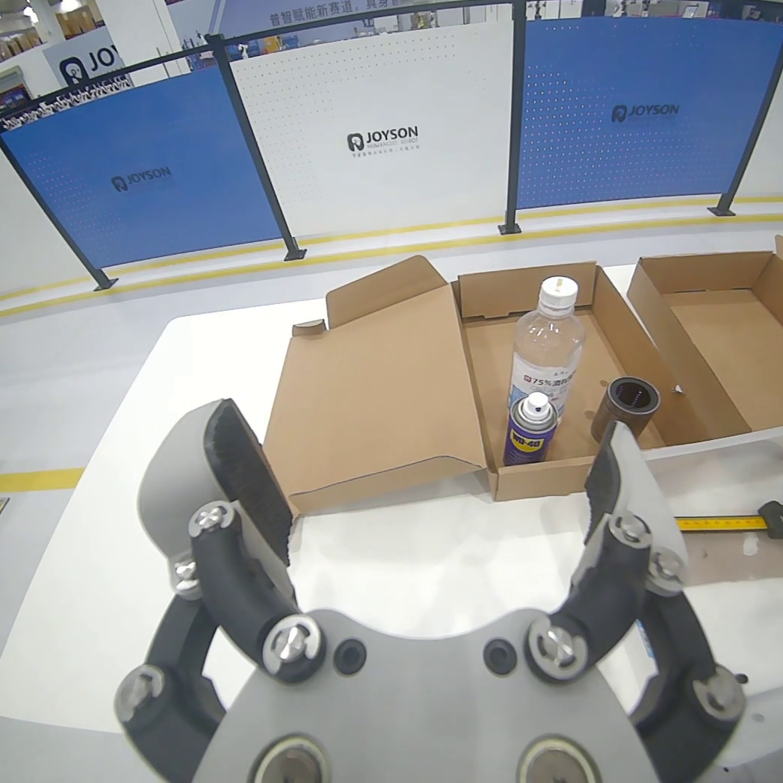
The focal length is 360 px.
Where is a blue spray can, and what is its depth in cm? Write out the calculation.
Position in the image: (533, 420)
Edges: (508, 426), (553, 433)
Span in pixels = √((553 - 508)² + (433 - 426)²) = 46 px
Real span ≈ 4.1 cm
Depth = focal length × real span / span in pixels = 360 × 4.1 / 46 = 32.1 cm
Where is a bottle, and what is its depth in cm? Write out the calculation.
Position in the image: (549, 335)
Edges: (514, 341), (581, 350)
Span in pixels = √((581 - 514)² + (350 - 341)²) = 68 px
Real span ≈ 6.1 cm
Depth = focal length × real span / span in pixels = 360 × 6.1 / 68 = 32.3 cm
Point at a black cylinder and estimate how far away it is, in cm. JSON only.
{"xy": [629, 400], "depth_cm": 37.8}
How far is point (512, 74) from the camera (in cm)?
179.7
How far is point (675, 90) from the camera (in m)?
1.828
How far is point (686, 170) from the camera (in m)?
2.174
